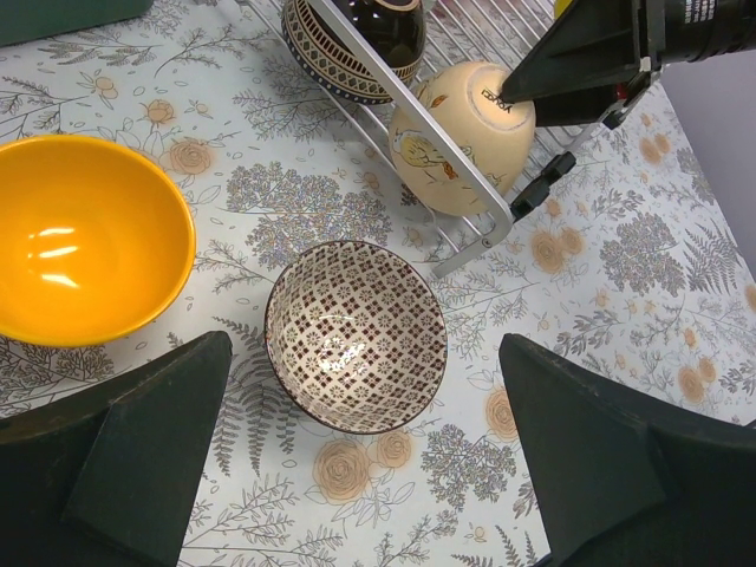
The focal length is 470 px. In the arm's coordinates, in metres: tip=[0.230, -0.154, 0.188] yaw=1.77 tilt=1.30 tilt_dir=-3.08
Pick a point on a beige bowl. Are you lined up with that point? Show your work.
Beige bowl: pixel (356, 331)
Going straight down, the gripper lands at: (245, 408)
Offset right in the image ≈ 0.067 m
Offset up in the image ≈ 0.056 m
Image right, in the arm's axes = (cos(yaw), sin(yaw)) = (cos(1.77), sin(1.77)) = (-0.198, 0.980)
Image up, in the arm's axes = (-sin(yaw), cos(yaw)) = (-0.980, -0.198)
Move = offset right · image right + offset up · image up = 0.067 · (-0.198, 0.980) + 0.056 · (-0.980, -0.198) = (-0.068, 0.055) m
Target = tip + move = (0.230, -0.154) + (-0.068, 0.055) = (0.162, -0.099) m
Length of the move = √((-0.068)² + 0.055²) = 0.087 m
Lined up (within 0.02 m)? 0.087 ≥ 0.02, so no
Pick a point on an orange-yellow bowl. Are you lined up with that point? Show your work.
Orange-yellow bowl: pixel (98, 239)
Going straight down, the gripper lands at: (245, 408)
Offset right in the image ≈ -0.098 m
Offset up in the image ≈ 0.084 m
Image right, in the arm's axes = (cos(yaw), sin(yaw)) = (cos(1.77), sin(1.77)) = (-0.198, 0.980)
Image up, in the arm's axes = (-sin(yaw), cos(yaw)) = (-0.980, -0.198)
Move = offset right · image right + offset up · image up = -0.098 · (-0.198, 0.980) + 0.084 · (-0.980, -0.198) = (-0.063, -0.113) m
Target = tip + move = (0.230, -0.154) + (-0.063, -0.113) = (0.167, -0.267) m
Length of the move = √((-0.063)² + (-0.113)²) = 0.129 m
Lined up (within 0.02 m)? 0.129 ≥ 0.02, so no
